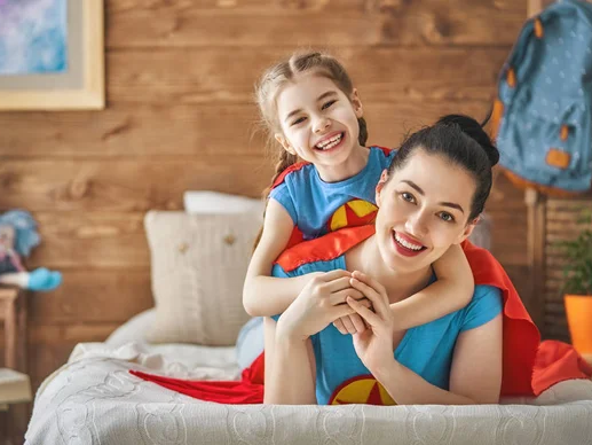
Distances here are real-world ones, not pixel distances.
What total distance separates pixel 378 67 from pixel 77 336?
4.78ft

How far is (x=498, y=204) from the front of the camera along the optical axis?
3402 mm

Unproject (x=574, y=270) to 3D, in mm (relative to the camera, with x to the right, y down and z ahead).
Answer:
(885, 151, 3010)

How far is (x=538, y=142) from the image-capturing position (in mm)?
3163

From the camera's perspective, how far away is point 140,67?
3.36m

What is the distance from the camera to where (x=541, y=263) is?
3.38 metres

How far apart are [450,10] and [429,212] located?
2082mm

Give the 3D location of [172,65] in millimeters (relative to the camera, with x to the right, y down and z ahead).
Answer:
(-442, -559, 3360)

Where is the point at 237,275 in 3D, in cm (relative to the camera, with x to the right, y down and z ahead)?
(-19, 17, 299)

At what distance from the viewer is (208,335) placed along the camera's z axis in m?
2.91

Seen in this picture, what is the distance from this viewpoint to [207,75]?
336cm

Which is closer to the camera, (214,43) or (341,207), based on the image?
(341,207)

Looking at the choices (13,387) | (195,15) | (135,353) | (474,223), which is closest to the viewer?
(474,223)

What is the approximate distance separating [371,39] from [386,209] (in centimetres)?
198

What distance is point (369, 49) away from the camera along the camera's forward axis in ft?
11.0

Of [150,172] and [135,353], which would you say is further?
[150,172]

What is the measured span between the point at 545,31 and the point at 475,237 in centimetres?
78

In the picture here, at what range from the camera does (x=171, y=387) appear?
1.79 metres

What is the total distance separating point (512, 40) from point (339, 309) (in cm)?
216

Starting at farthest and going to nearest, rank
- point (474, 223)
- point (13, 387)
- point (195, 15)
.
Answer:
point (195, 15) > point (13, 387) > point (474, 223)

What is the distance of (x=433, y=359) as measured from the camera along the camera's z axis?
5.32 ft

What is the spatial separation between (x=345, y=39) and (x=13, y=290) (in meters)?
1.43
